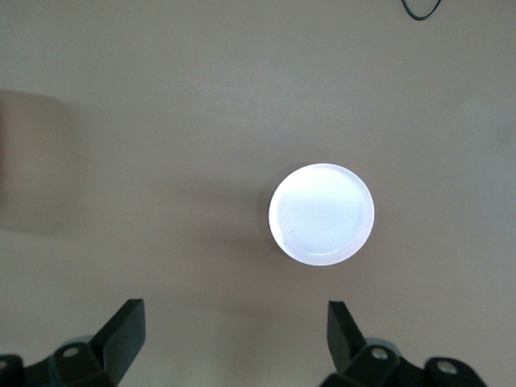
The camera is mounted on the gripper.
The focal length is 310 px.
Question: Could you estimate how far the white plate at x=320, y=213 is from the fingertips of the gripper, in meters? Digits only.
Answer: 0.418

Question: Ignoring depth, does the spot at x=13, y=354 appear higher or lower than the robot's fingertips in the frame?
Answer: lower

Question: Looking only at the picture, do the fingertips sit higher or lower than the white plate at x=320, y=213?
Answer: lower

